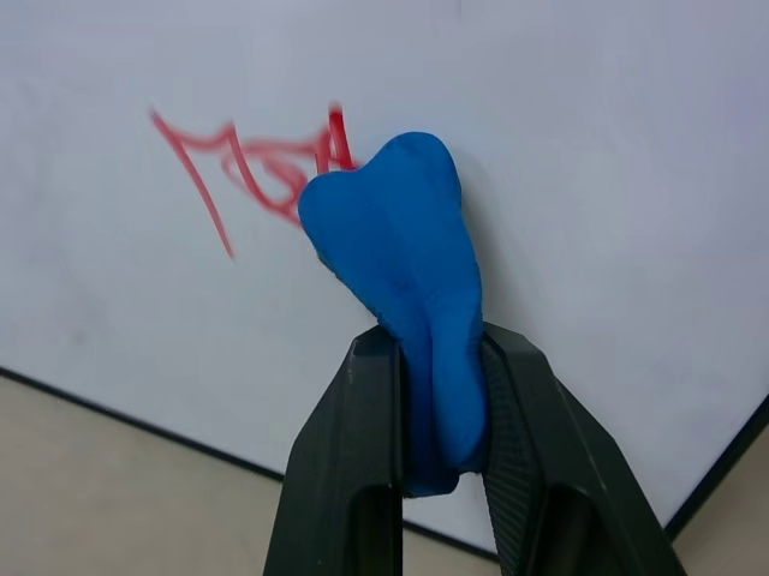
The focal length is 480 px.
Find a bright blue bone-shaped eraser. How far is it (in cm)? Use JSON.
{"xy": [382, 222], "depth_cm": 9.8}
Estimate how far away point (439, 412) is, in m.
0.082
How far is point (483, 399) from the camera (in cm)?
8.0
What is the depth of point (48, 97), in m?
0.121
